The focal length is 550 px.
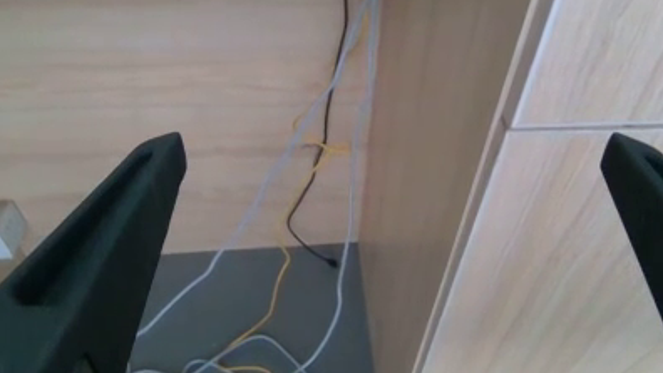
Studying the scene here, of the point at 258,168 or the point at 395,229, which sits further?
the point at 258,168

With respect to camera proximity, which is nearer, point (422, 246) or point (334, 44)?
point (422, 246)

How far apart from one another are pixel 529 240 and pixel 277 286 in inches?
30.43

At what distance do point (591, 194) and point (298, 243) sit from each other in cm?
85.5

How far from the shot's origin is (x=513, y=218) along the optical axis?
48.6 centimetres

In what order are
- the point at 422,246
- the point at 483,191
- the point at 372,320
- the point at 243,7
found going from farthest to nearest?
the point at 372,320
the point at 243,7
the point at 422,246
the point at 483,191

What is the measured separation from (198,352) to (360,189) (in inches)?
18.10

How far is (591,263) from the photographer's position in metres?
0.548

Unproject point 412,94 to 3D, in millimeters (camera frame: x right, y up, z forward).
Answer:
(98, 110, 661)

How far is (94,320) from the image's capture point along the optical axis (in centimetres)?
8.9

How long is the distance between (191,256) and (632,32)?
1.057 m

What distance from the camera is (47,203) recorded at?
1.135 m

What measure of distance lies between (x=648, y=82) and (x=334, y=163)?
72.2 cm

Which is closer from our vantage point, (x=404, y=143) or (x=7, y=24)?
(x=404, y=143)

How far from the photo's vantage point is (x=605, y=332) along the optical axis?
2.174 feet

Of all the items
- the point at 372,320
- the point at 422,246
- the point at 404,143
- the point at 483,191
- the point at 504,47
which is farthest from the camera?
the point at 372,320

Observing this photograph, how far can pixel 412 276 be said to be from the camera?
705 millimetres

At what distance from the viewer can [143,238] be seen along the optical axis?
0.110 meters

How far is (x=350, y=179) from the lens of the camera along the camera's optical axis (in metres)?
1.113

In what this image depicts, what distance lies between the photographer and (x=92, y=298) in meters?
0.088

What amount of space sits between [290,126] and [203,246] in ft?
1.339

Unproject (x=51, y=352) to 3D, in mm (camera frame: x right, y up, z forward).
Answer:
(-38, -22, 76)

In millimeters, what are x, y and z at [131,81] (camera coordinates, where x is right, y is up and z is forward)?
(-332, 174, 925)
